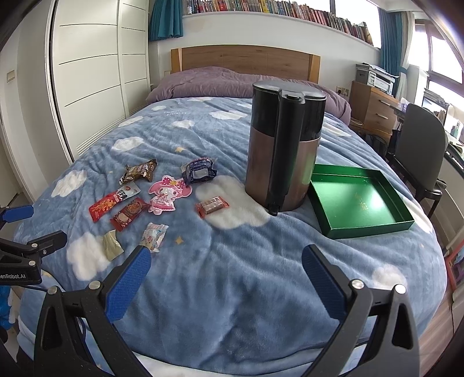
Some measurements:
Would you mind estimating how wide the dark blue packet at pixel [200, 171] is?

0.06 m.

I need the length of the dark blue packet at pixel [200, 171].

0.08 m.

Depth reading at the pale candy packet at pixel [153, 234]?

0.28 m.

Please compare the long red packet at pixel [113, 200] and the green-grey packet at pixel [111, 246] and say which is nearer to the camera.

The green-grey packet.

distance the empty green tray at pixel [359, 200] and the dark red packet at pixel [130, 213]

0.54 m.

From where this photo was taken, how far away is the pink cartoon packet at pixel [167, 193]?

0.37 m.

